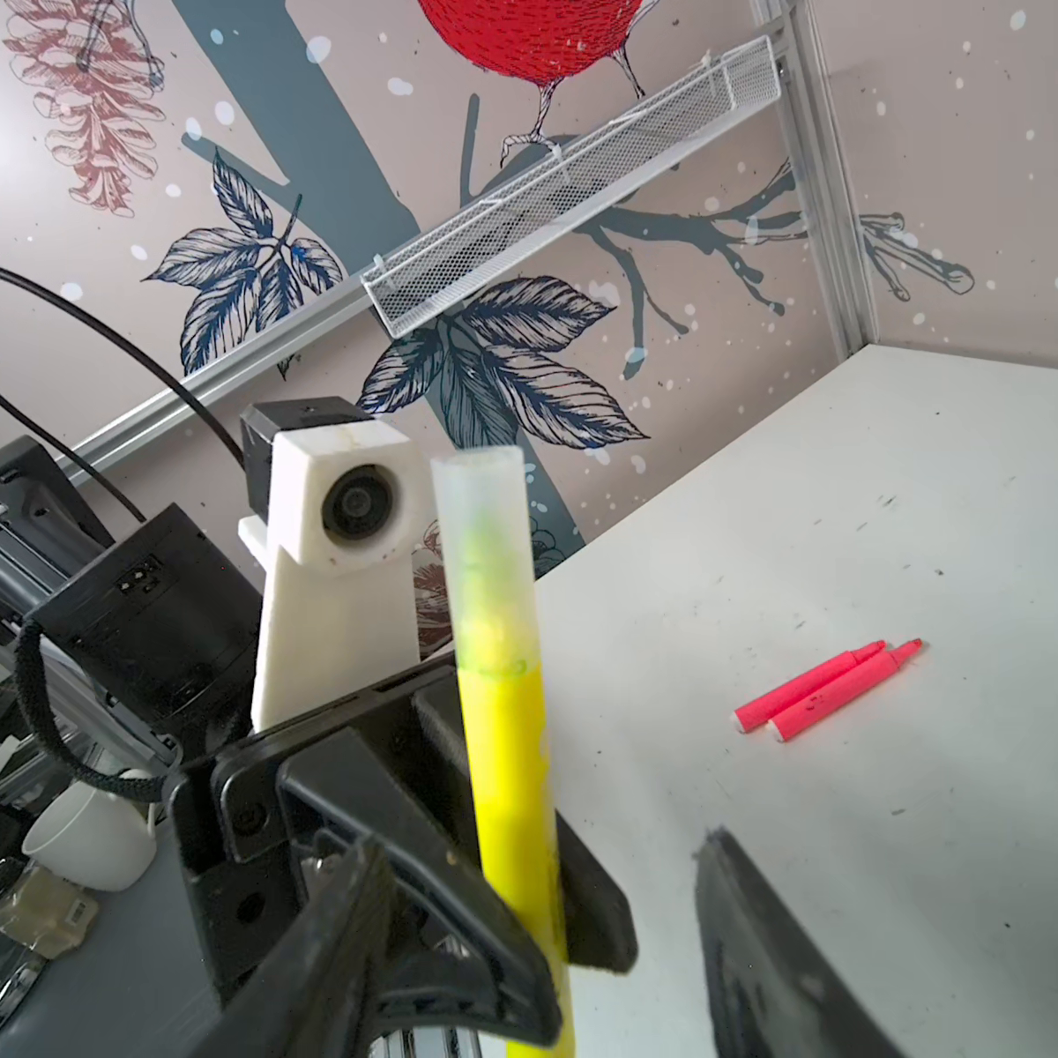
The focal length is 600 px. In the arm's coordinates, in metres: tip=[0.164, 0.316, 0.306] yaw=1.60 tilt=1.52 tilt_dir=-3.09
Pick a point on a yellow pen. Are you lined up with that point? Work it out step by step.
Yellow pen: at (479, 479)
Going straight down, the gripper lands at: (612, 964)
Gap right in the picture ≈ 0.013 m (measured in the arm's xy plane; from this camera angle, the point appears left of the landing spot)
Gap up in the picture ≈ 0.027 m
Picture right, in the arm's axes = (cos(yaw), sin(yaw)) = (cos(1.60), sin(1.60)) = (-0.029, 1.000)
Picture up, in the arm's axes = (-sin(yaw), cos(yaw)) = (-1.000, -0.029)
Move = gap right × picture right + gap up × picture up = 0.013 × (-0.029, 1.000) + 0.027 × (-1.000, -0.029) = (-0.027, 0.012) m
Target = tip + move = (0.164, 0.316) + (-0.027, 0.012) = (0.137, 0.328) m
Length of the move = √((-0.027)² + 0.012²) = 0.030 m
Lined up (within 0.02 m)? 0.030 ≥ 0.02, so no
